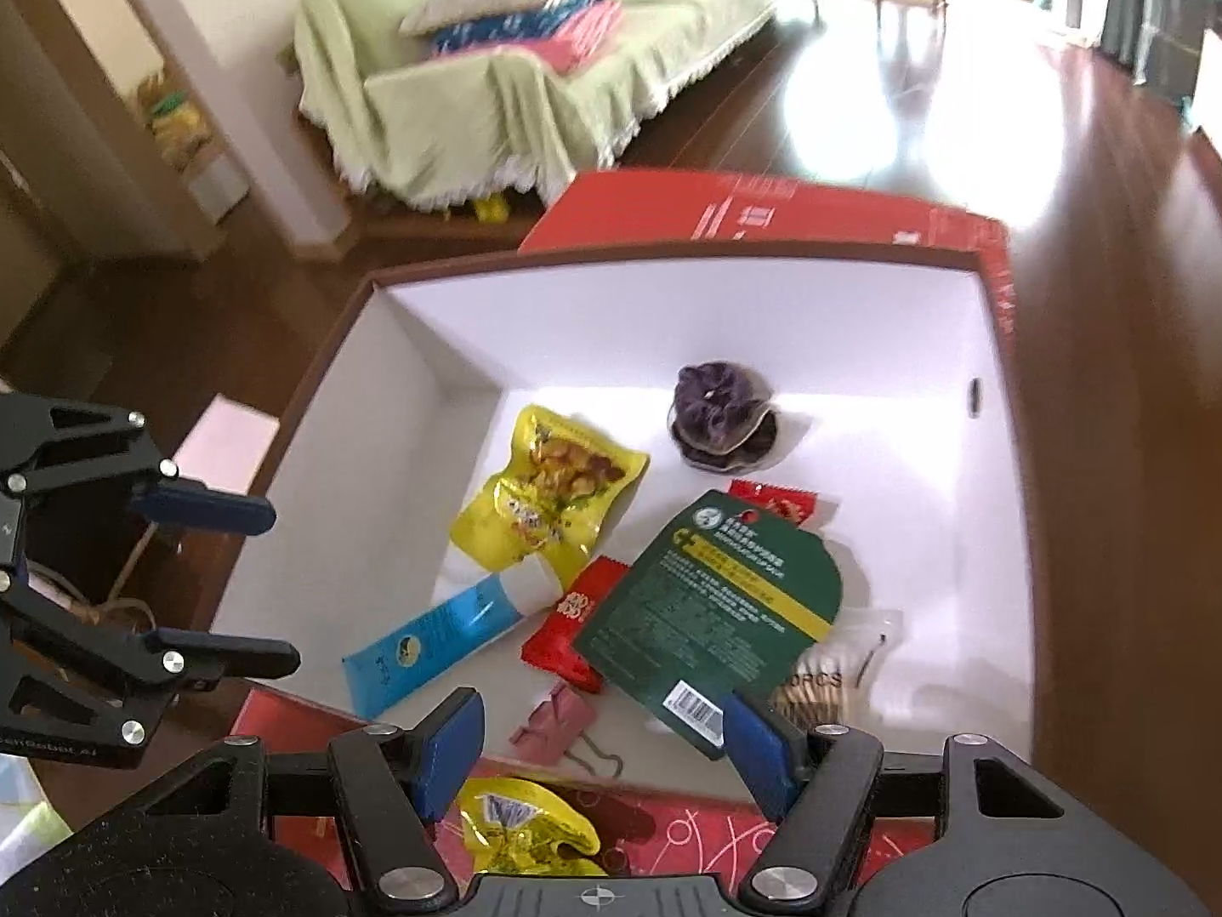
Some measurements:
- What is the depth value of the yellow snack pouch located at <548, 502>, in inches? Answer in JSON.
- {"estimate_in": 13.5}
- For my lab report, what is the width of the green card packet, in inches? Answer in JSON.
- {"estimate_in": 4.2}
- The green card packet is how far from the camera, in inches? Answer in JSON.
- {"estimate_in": 10.9}
